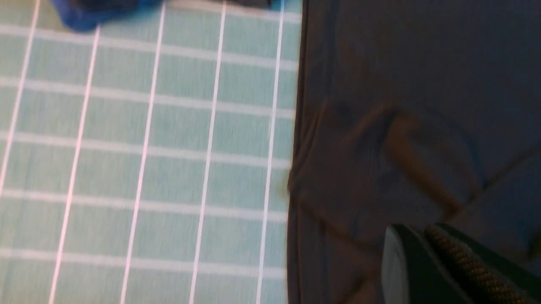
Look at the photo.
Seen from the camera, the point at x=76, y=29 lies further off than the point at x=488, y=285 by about 20.9 centimeters.
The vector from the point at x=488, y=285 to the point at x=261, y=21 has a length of 27.4 centimeters.
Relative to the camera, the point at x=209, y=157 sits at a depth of 29.3 centimeters.
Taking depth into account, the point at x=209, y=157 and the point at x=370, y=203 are 13.1 centimeters apart.
